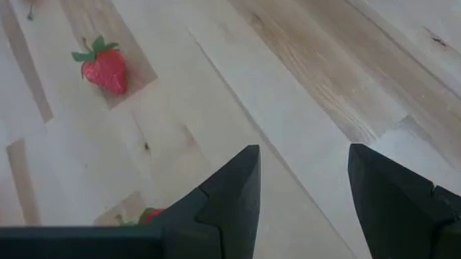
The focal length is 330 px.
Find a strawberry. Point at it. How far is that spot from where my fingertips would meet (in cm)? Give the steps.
Where the fingertips would meet: at (306, 156), depth ≈ 10.9 cm
Strawberry: at (103, 61), depth ≈ 25.5 cm
Ahead = object depth − fingertip depth = 25.5 − 10.9 = 14.6 cm
Right of the fingertips ≈ -14.4 cm
Down from the fingertips ≈ -4.9 cm
Straight-line distance = √(ahead² + right² + down²) = √(14.6² + (-14.4)² + (-4.9)²) = 21.1 cm
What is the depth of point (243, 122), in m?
0.24
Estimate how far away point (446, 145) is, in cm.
21.3
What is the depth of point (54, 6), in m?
0.33
